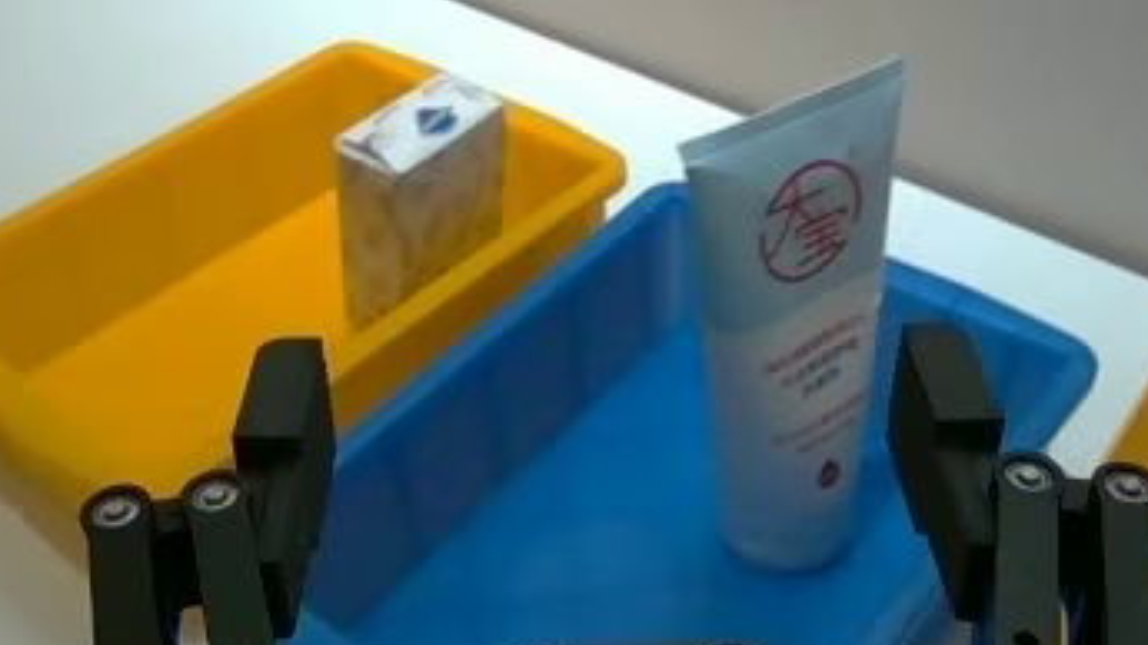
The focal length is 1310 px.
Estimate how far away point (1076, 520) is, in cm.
15.2
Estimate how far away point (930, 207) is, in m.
0.614
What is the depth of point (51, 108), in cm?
73.9
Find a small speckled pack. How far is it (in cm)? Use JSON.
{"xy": [417, 171], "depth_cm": 47.5}
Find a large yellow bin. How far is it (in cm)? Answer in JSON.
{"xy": [114, 304], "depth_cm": 56.4}
